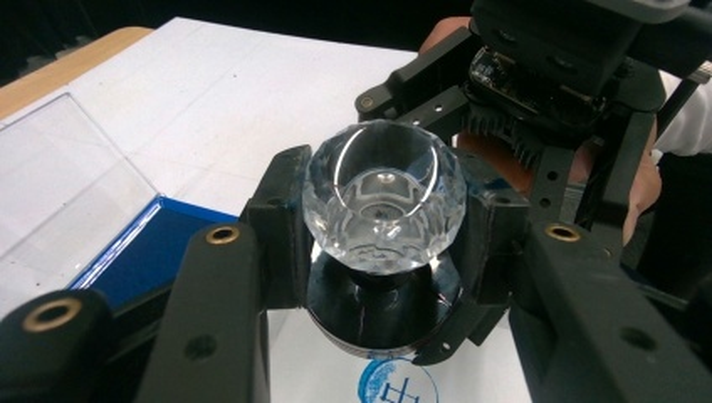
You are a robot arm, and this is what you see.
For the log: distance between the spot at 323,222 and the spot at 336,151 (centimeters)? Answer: 1.7 centimeters
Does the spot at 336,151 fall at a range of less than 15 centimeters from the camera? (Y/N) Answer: Y
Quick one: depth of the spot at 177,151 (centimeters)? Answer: 32.3 centimeters
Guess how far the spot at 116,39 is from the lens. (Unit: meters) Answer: 0.515 meters
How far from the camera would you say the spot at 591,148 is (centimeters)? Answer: 13.7 centimeters
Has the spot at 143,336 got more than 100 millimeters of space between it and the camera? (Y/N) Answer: N
